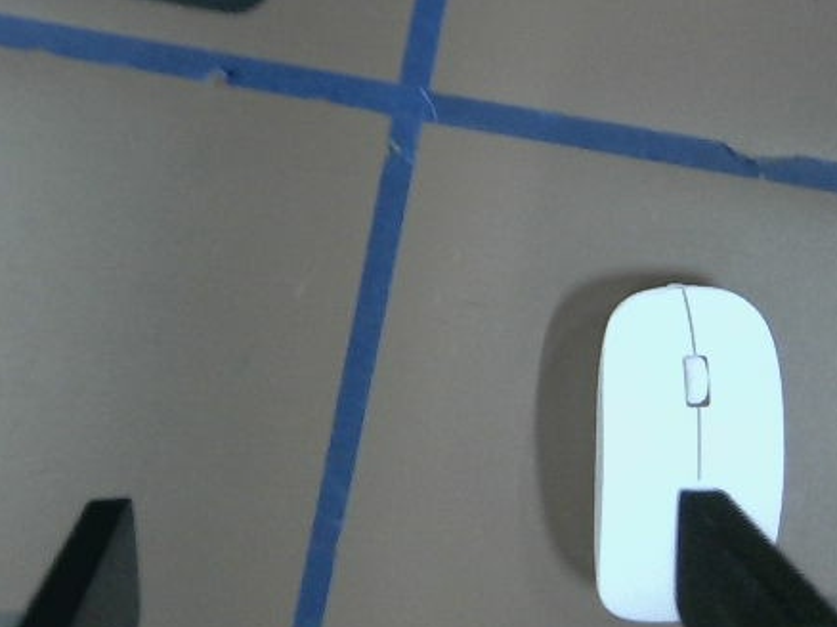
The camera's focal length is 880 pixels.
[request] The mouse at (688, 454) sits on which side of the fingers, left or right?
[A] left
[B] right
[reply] B
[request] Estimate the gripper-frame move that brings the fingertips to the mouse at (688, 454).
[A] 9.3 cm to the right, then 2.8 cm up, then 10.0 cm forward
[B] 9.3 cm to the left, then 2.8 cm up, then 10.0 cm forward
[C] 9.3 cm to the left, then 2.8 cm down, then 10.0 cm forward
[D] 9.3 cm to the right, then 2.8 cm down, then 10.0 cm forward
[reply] D
